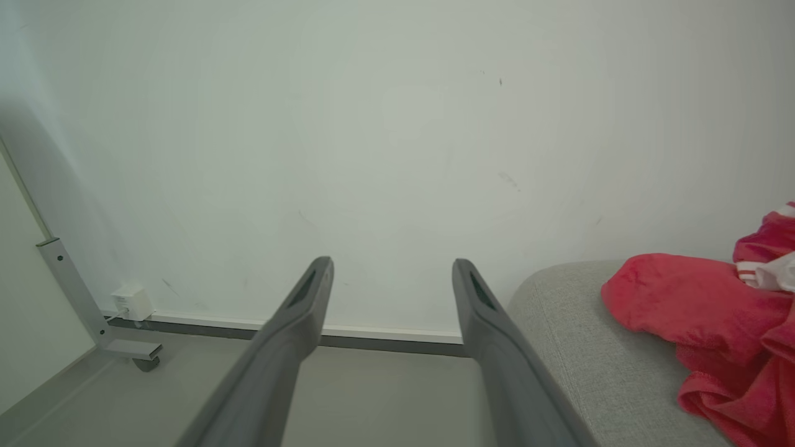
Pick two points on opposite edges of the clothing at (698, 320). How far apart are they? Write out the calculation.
Real size: about 12.8 cm
Edge pixels: (698, 257), (698, 415)
Apparent size = 415 - 257 = 158 px
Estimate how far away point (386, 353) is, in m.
0.790
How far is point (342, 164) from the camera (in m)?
0.597
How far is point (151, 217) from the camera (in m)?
0.751
